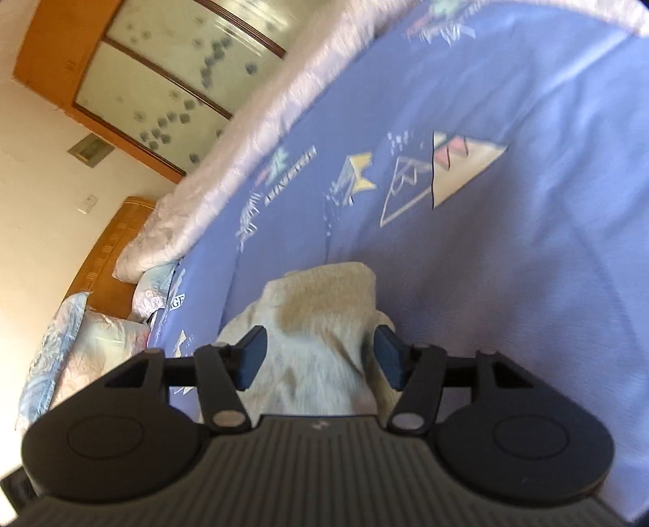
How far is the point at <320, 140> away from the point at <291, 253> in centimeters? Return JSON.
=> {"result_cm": 30.0}
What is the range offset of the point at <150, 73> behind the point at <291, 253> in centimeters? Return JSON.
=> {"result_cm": 133.4}
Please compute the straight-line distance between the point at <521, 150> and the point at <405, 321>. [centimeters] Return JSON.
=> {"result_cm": 18.3}
